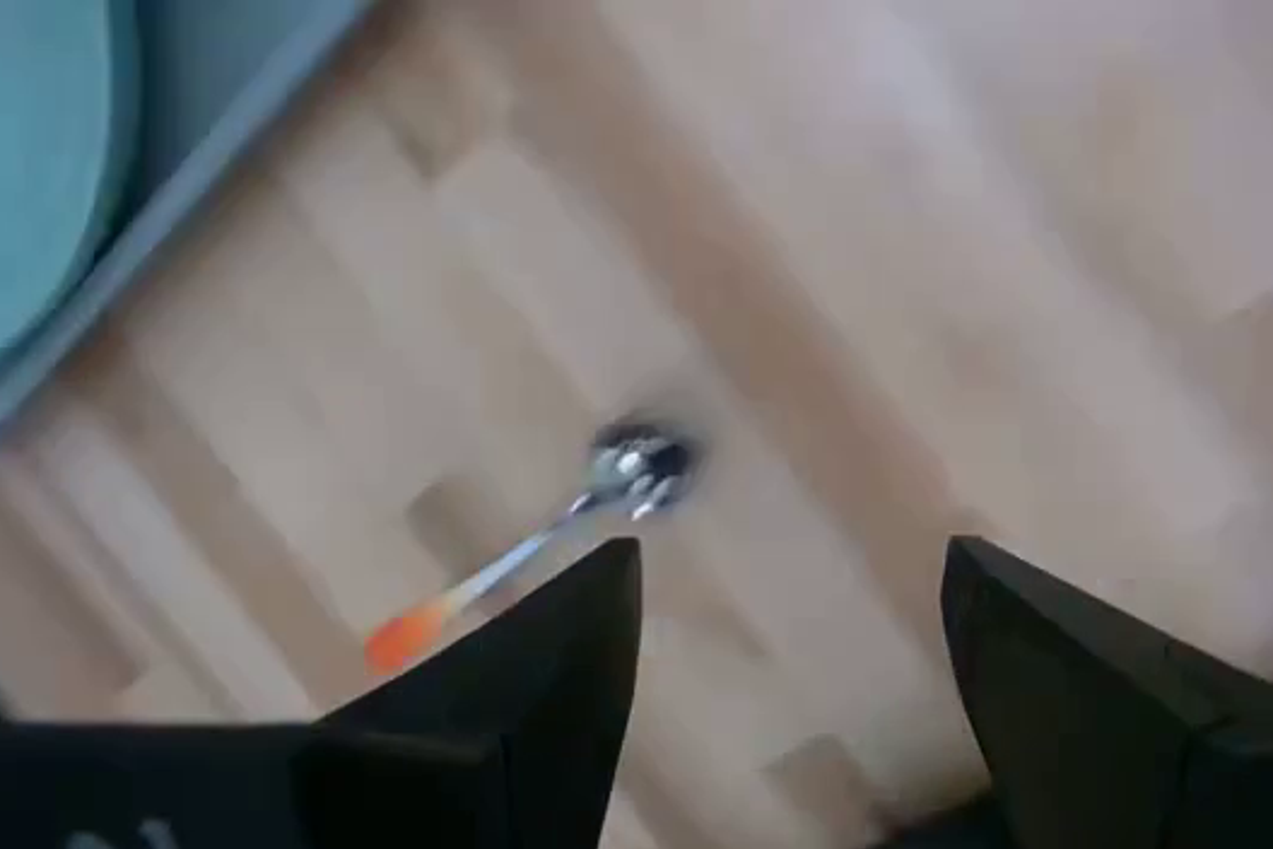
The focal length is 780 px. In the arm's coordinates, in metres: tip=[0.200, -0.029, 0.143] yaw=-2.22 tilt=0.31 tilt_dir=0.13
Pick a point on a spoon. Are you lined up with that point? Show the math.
Spoon: pixel (642, 464)
Going straight down, the gripper lands at: (852, 429)
Offset right in the image ≈ -0.071 m
Offset up in the image ≈ -0.014 m
Image right, in the arm's axes = (cos(yaw), sin(yaw)) = (cos(-2.22), sin(-2.22)) = (-0.605, -0.797)
Image up, in the arm's axes = (-sin(yaw), cos(yaw)) = (0.797, -0.605)
Move = offset right · image right + offset up · image up = -0.071 · (-0.605, -0.797) + (-0.014) · (0.797, -0.605) = (0.032, 0.065) m
Goal = tip + move = (0.200, -0.029) + (0.032, 0.065) = (0.232, 0.036) m
Distance to move = √(0.032² + 0.065²) = 0.072 m
Lined up (within 0.02 m)? 0.072 ≥ 0.02, so no
